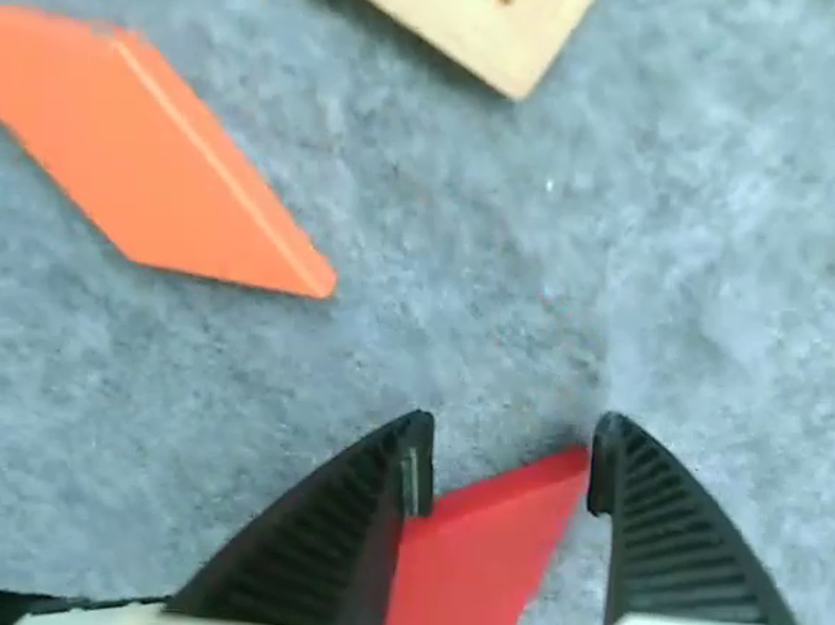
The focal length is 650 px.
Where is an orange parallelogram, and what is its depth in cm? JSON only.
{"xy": [92, 101], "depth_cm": 9.8}
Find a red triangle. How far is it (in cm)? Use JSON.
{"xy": [473, 561], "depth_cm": 13.3}
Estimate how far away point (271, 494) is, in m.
0.143
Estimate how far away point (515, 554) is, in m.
0.133
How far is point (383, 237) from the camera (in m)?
0.116
